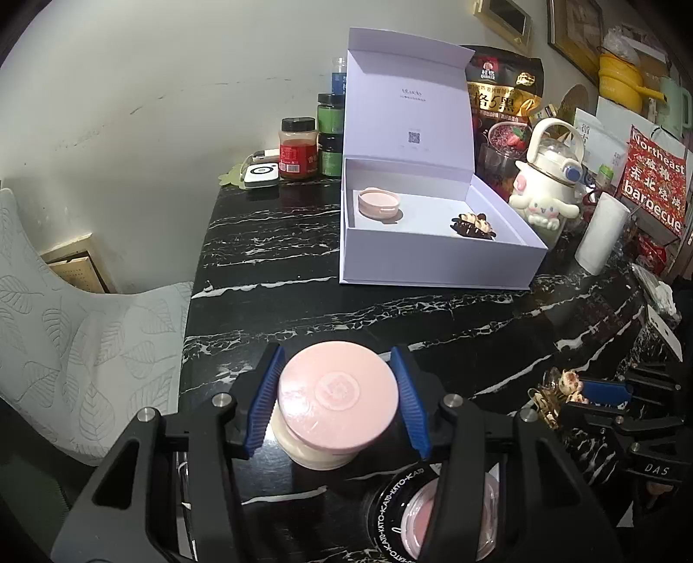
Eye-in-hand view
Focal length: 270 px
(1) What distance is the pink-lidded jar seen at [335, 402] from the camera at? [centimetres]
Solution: 9.4 centimetres.
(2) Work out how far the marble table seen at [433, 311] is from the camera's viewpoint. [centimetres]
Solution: 23.1 centimetres.
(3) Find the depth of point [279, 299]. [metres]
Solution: 0.236 metres.
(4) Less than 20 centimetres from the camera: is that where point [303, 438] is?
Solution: Yes.
